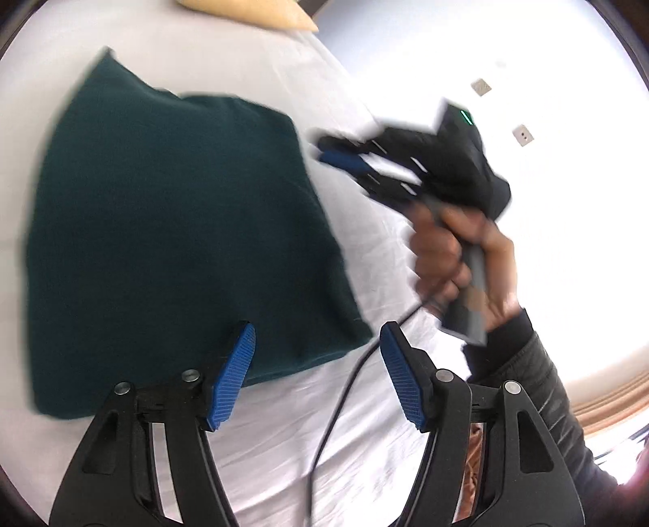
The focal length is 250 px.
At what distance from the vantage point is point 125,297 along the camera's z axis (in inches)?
4.17

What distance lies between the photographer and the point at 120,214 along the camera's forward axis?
0.11 metres

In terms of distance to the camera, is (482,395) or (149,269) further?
(149,269)

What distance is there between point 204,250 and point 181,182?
0.168ft

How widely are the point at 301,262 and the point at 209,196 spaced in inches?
3.30

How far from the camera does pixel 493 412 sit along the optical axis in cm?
5.7

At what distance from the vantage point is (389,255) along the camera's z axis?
11.69 inches

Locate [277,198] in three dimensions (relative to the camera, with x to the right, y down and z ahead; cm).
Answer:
(-3.0, -5.1, 19.4)

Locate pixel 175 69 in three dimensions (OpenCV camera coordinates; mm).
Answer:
(-175, -241, 204)

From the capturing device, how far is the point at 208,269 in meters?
0.14

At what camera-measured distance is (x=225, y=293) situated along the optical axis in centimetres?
14.5

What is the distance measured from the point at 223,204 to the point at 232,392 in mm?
124

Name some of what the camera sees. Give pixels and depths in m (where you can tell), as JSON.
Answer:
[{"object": "dark green garment", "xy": [173, 226], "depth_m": 0.134}, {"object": "bare white sheet", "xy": [277, 429]}]

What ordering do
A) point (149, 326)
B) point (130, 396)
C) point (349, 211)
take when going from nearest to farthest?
point (130, 396) → point (149, 326) → point (349, 211)

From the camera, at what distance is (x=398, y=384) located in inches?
3.46

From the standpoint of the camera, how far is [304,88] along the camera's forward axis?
363mm

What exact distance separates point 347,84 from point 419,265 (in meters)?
0.57
